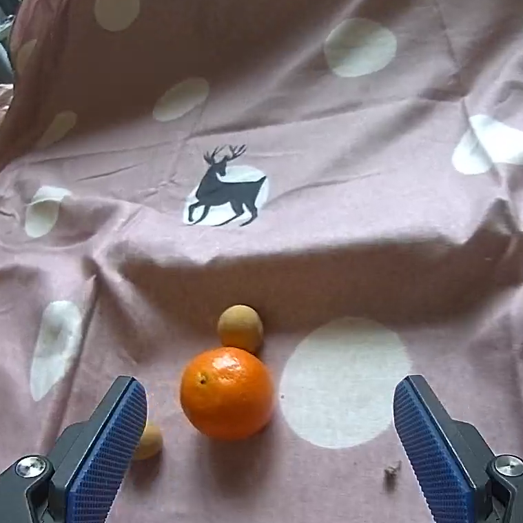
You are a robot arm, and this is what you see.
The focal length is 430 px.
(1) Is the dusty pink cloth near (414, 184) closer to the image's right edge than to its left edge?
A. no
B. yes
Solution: B.
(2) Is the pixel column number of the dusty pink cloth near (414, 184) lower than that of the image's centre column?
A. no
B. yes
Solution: A.
